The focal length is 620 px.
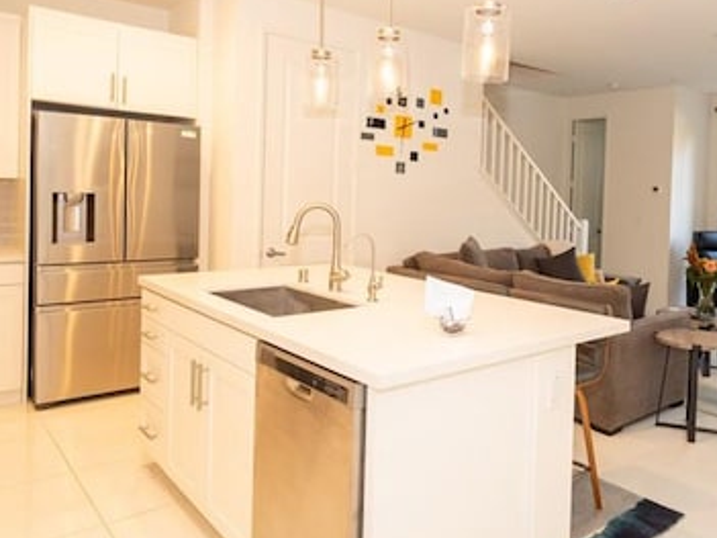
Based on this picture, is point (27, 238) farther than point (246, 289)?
Yes

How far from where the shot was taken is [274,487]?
2.13 meters

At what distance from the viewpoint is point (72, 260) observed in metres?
4.18

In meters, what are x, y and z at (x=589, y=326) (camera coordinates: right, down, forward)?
(0.82, 0.21, 2.13)

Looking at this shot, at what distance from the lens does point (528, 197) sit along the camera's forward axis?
6.32 m

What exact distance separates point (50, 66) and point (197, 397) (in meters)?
2.57

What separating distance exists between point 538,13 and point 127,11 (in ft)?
10.0

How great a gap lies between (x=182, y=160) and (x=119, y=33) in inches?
35.5

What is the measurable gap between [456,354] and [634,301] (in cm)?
270

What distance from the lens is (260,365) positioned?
85.8 inches

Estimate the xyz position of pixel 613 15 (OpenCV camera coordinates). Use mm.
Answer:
(1854, -1847, 4140)

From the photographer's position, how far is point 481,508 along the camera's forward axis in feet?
6.43

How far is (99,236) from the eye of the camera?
13.8 feet

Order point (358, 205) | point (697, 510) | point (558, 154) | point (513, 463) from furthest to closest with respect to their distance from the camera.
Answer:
point (558, 154) > point (358, 205) > point (697, 510) > point (513, 463)

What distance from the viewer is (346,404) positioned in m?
1.78

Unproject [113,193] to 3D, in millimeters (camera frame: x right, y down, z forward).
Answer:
(-1481, -490, 4194)

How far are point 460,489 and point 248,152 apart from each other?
3.07m

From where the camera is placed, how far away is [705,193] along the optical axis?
7129 millimetres

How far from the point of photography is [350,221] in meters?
4.91

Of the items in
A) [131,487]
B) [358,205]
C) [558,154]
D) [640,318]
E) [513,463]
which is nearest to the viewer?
[513,463]

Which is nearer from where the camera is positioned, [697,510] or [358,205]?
[697,510]

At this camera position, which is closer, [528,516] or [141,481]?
[528,516]

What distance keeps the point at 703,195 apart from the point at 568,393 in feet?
20.6
